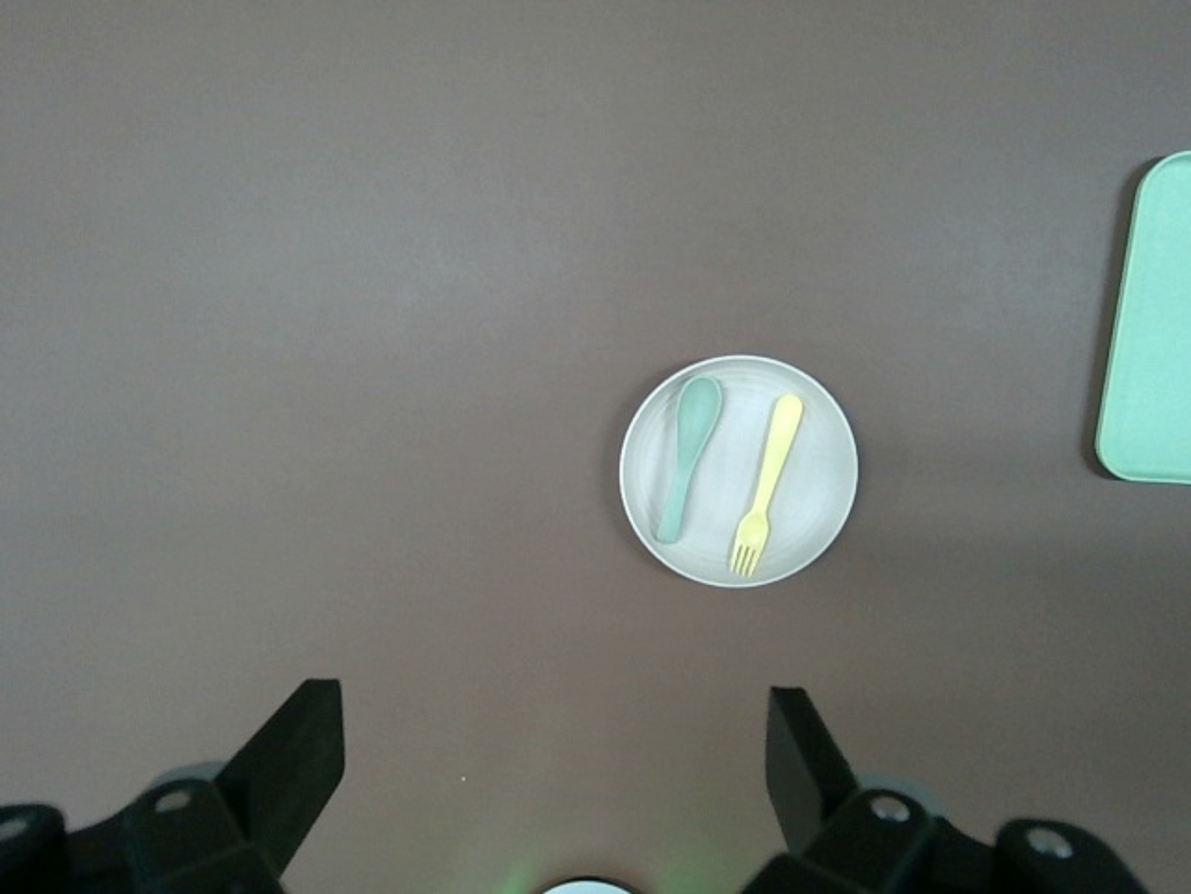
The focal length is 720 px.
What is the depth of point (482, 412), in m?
0.633
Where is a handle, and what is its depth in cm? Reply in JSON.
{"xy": [788, 410], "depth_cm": 61.1}
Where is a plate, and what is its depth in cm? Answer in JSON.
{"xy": [816, 488], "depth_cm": 62.5}
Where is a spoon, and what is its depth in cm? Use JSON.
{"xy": [700, 399], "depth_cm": 60.9}
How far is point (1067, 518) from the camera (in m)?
0.624
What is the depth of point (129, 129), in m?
0.608
